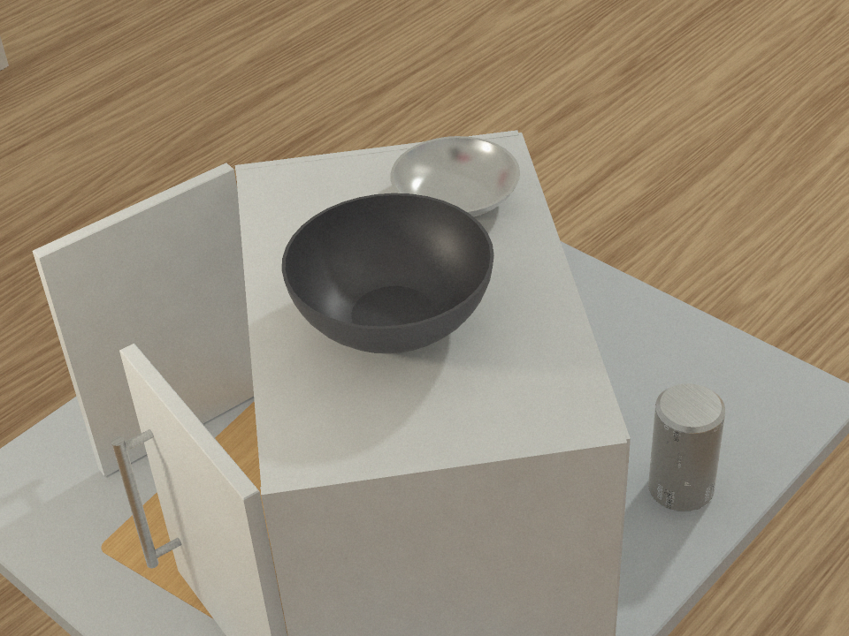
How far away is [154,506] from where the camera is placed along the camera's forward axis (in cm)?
142.6

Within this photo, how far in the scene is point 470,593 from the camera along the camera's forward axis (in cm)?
115.2

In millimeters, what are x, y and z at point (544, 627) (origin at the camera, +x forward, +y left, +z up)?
(1199, -103, -267)

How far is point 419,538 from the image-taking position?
3.594 ft

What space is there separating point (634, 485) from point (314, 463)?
47.2 cm

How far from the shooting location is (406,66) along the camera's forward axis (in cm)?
315.5

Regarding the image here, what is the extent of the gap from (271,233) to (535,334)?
0.27 metres

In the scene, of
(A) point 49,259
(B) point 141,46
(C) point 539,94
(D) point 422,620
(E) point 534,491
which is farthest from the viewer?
(B) point 141,46

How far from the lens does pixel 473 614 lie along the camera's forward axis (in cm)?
117.2

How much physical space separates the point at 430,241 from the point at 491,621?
1.077ft

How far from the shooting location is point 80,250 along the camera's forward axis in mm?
1284

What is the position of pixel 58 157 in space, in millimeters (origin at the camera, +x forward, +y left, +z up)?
(2952, 774, 340)

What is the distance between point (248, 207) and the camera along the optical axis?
1.30 m

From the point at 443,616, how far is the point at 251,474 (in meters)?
0.36

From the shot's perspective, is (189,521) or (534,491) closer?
(534,491)

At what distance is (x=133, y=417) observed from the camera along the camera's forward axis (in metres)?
1.44

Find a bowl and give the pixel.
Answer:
(458, 172)
